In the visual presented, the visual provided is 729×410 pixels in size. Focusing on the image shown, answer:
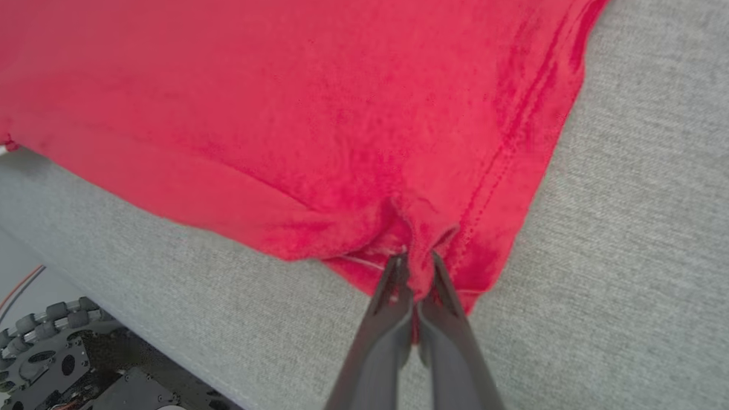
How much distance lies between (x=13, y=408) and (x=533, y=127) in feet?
2.115

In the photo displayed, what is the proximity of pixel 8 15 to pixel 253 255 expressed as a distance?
0.275 meters

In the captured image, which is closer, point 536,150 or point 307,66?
point 536,150

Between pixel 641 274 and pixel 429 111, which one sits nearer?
pixel 641 274

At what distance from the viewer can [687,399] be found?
3.93 inches

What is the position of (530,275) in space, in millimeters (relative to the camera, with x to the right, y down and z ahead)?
(58, 25, 123)

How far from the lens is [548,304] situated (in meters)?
0.119

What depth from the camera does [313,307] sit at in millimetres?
156

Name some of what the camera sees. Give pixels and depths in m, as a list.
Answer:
- garment (312, 100): 0.159 m

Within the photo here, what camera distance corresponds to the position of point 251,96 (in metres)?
0.171

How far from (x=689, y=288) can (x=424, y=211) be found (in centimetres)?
8.8

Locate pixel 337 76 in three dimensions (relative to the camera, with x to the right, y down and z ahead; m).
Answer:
(-0.011, -0.054, 0.157)

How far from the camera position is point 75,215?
22.5cm

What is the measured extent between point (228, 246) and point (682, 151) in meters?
0.184

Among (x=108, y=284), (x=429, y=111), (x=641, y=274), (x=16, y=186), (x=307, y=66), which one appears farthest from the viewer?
(x=16, y=186)

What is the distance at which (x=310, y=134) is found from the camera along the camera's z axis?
0.512 ft

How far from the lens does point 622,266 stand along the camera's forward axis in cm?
11.2

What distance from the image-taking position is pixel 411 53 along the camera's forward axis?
0.479 feet
